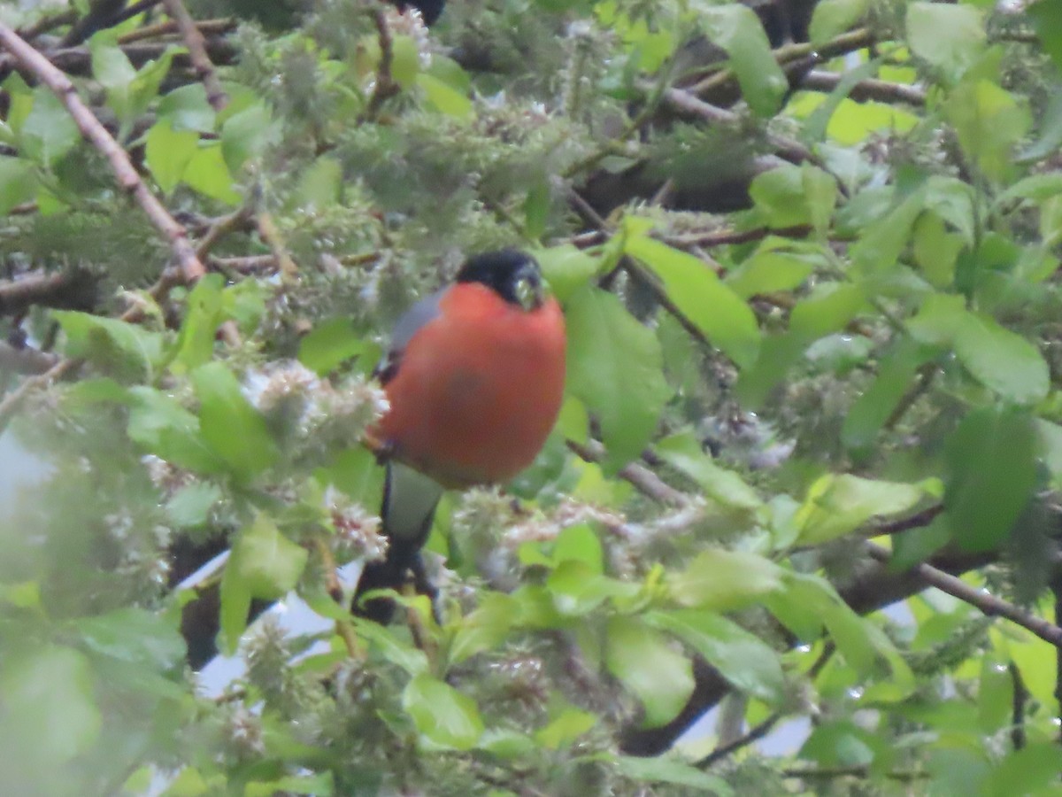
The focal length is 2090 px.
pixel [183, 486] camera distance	0.616 m
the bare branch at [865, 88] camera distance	0.881 m
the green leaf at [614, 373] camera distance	0.691 m
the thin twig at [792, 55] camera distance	0.814 m
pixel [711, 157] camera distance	0.768 m
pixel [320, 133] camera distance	0.677 m
